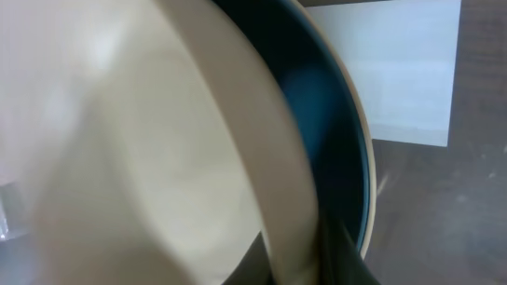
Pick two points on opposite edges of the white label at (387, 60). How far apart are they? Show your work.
True span ≈ 7.4 cm
Edges: (383, 1), (394, 140)
Span in pixels = sqrt((394 - 383)^2 + (140 - 1)^2) = 139 px
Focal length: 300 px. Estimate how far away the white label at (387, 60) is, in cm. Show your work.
Depth = focal length * true span / span in pixels = 300 * 7.4 / 139 = 16.0 cm
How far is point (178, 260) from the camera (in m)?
0.148
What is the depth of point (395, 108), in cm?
16.2
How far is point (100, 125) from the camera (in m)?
0.144
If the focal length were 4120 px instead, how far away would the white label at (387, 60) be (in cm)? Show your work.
Depth = focal length * true span / span in pixels = 4120 * 7.4 / 139 = 219.3 cm
